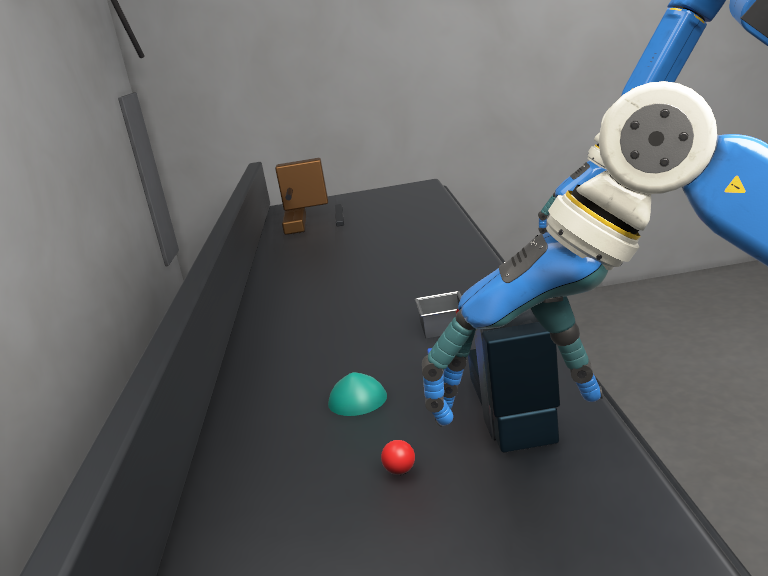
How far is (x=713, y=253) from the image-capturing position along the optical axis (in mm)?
3795

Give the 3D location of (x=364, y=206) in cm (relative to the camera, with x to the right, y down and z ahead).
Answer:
(-8.0, -33.5, 281.1)

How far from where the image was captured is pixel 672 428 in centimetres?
252.6

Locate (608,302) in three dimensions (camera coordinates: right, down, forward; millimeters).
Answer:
(1182, 76, 3607)

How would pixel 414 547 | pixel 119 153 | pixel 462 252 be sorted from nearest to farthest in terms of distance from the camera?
pixel 414 547 < pixel 462 252 < pixel 119 153

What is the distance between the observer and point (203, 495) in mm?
1154

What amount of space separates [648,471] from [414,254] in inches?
47.80

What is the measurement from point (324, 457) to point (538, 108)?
2.68 meters

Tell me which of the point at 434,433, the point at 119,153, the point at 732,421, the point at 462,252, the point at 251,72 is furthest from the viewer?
the point at 251,72

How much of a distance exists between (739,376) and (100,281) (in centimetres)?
251.4

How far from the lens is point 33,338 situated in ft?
6.30

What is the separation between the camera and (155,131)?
332.3 centimetres

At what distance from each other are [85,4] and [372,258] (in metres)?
1.72

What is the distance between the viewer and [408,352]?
1532 millimetres

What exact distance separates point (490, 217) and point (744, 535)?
2.01 metres

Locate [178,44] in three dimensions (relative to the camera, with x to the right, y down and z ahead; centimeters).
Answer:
(-95.8, -113.6, 319.4)

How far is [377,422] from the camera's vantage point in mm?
1284

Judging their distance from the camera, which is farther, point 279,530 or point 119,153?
point 119,153

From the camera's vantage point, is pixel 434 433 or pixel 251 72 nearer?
pixel 434 433

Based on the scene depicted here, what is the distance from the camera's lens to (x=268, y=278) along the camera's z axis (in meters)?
2.15

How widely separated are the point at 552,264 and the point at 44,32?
243.1 cm

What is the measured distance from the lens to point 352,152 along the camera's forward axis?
11.275 ft

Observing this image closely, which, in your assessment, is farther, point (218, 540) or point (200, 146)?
point (200, 146)
